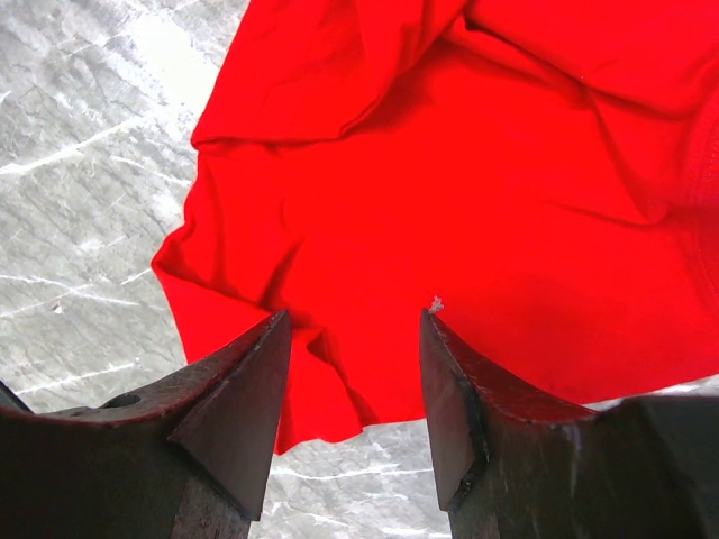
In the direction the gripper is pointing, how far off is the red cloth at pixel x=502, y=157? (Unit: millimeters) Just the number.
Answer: 88
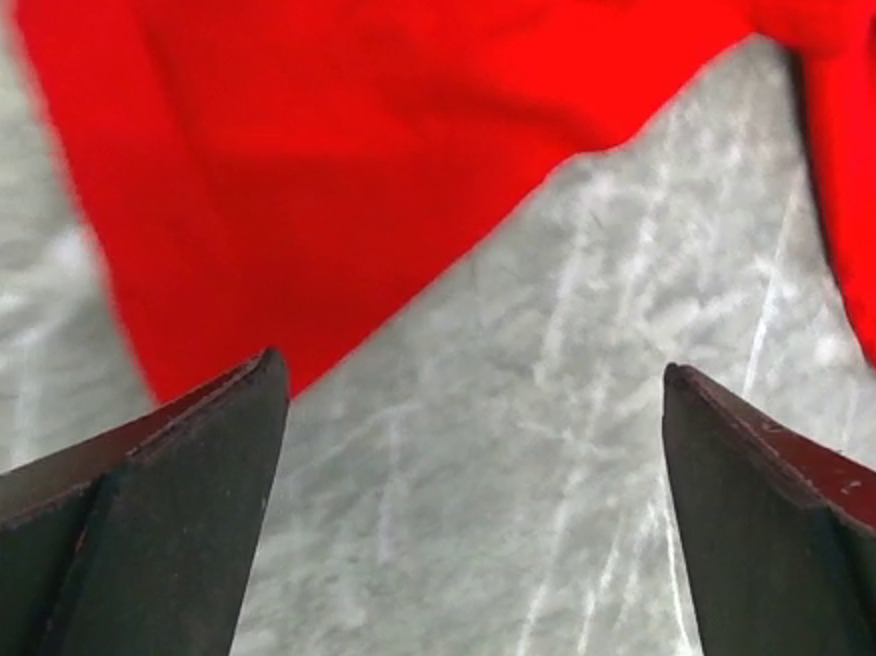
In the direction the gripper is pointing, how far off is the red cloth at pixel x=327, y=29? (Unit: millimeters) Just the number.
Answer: 110
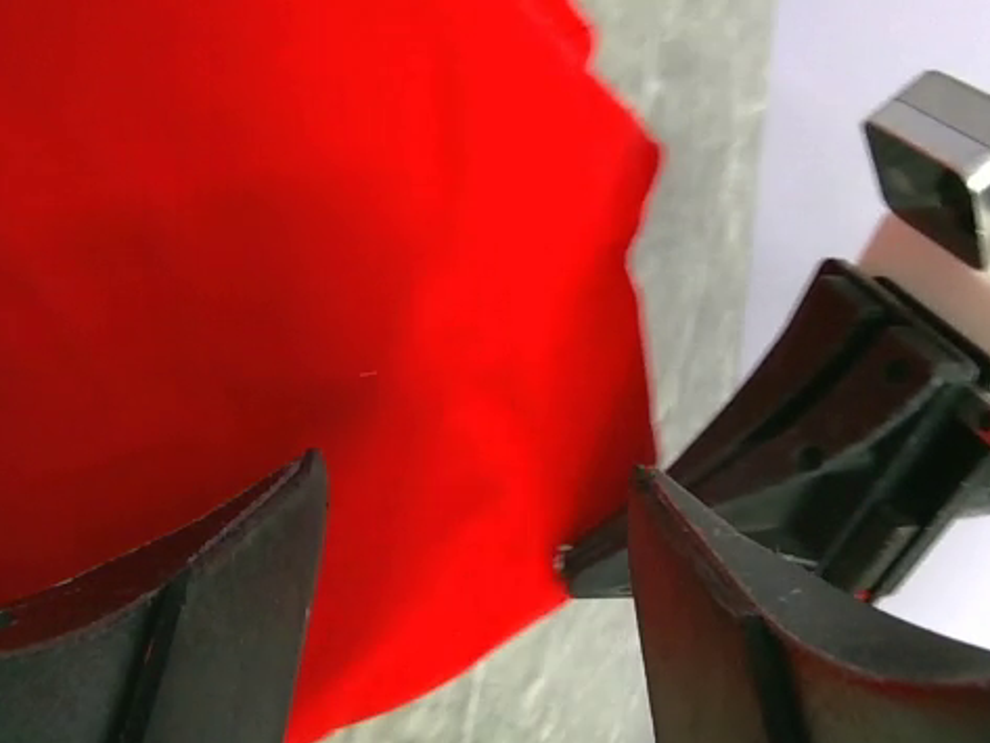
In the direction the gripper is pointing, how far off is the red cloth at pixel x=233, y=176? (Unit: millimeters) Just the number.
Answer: 48
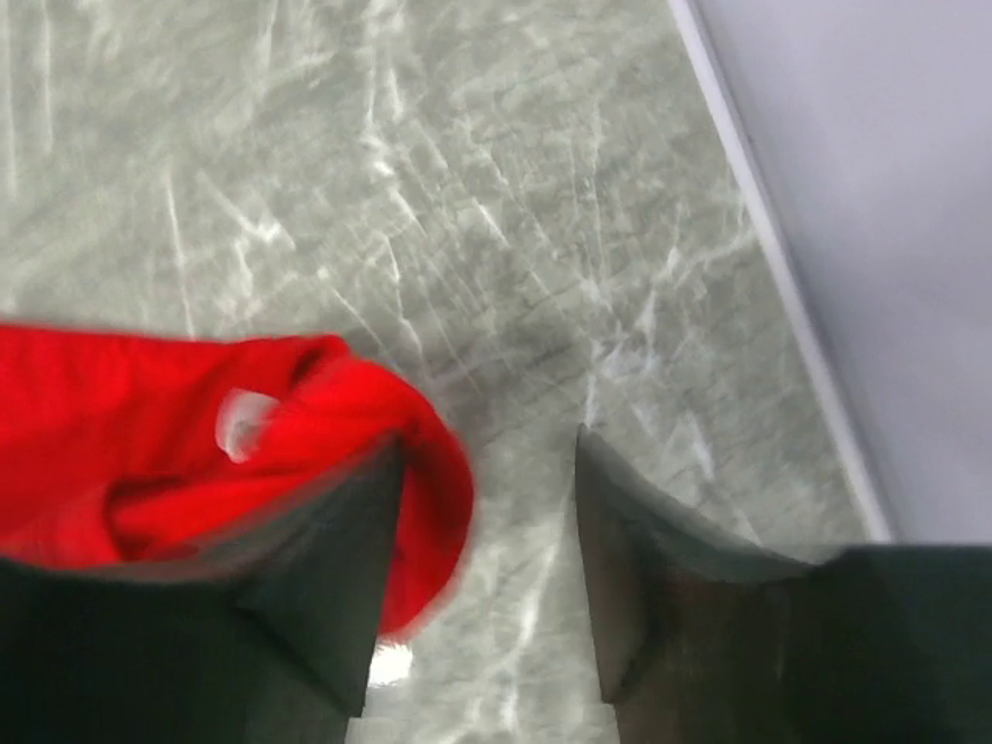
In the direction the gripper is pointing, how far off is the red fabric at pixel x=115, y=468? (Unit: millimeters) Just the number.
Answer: 45
